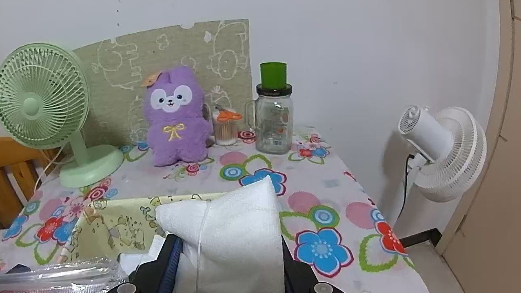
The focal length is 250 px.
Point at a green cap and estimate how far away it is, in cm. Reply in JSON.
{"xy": [272, 72], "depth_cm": 43.7}
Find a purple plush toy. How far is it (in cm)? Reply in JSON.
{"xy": [172, 107], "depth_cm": 49.3}
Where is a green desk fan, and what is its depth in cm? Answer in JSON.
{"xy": [41, 92], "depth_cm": 33.1}
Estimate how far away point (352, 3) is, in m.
0.459
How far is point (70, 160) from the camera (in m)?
0.550
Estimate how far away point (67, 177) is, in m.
0.495
